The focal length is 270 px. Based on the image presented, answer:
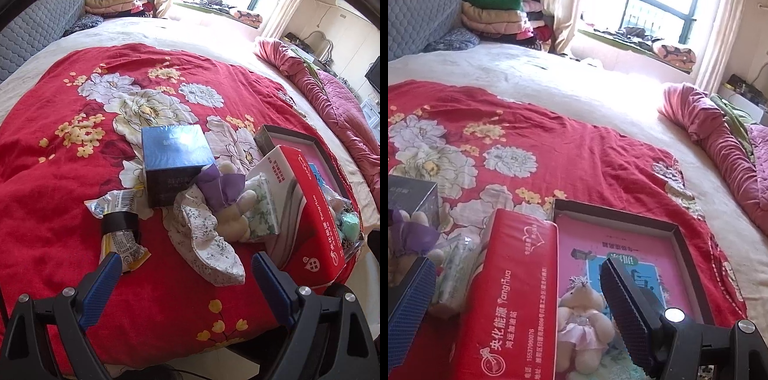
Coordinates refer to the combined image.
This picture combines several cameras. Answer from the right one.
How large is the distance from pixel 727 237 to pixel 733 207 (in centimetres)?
18.4

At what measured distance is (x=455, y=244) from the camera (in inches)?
9.47

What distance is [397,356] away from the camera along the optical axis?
0.06 m

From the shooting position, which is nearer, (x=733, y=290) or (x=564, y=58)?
(x=733, y=290)

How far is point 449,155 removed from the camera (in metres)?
0.45

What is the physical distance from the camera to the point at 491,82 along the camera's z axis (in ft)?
2.81

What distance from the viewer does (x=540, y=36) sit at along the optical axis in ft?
6.90

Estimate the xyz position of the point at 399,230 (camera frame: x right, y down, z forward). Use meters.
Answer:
(-0.173, 0.041, 0.221)

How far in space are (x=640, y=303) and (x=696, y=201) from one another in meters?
0.61

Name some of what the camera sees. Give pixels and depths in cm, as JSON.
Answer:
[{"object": "dark tray", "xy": [682, 240], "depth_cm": 41.8}, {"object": "pink dress", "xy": [582, 322], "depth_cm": 23.8}, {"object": "white soft pack", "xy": [608, 378], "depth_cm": 20.2}, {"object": "red tissue pack", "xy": [508, 309], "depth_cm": 18.0}]

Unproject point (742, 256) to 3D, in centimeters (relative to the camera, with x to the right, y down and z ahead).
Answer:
(36.8, 13.8, 49.5)

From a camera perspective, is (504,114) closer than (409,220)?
No

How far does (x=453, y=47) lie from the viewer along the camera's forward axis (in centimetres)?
117.1

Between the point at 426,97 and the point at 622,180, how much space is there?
0.53 m

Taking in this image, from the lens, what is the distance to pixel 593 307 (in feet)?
0.85

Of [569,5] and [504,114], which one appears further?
[569,5]

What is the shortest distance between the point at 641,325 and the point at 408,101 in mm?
700

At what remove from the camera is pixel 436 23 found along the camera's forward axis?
115.6 cm
